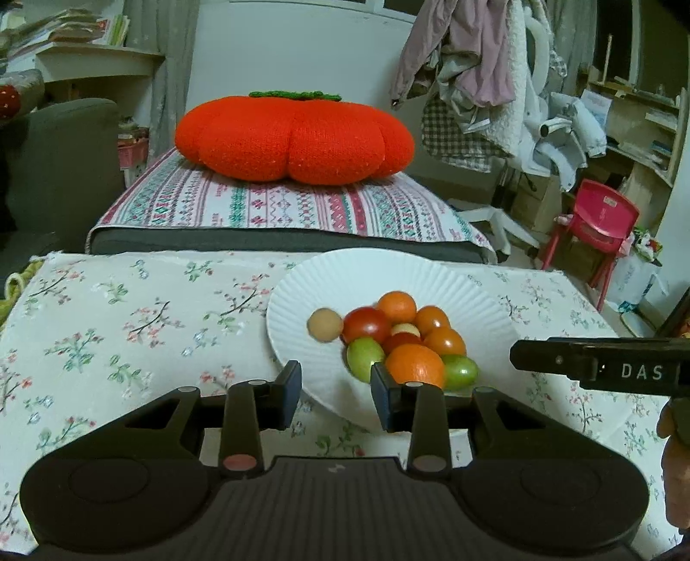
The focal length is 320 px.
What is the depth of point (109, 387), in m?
0.19
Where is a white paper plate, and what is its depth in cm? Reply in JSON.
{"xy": [371, 272], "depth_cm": 32.2}
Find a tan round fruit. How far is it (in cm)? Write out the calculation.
Position in the image: (325, 325)
Edge pixels: (310, 315), (339, 335)
Span in the image = √((339 − 310)² + (335 − 315)²) = 35 px
Real span ≈ 2.6 cm
Distance from the camera = focal length × real span / span in the image = 320 × 2.6 / 35 = 23.8 cm
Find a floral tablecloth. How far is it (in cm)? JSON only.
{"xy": [129, 319], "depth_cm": 24.4}
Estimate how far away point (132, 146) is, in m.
1.21
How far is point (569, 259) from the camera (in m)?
1.37
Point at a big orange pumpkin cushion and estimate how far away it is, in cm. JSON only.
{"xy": [293, 138], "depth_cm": 34.3}
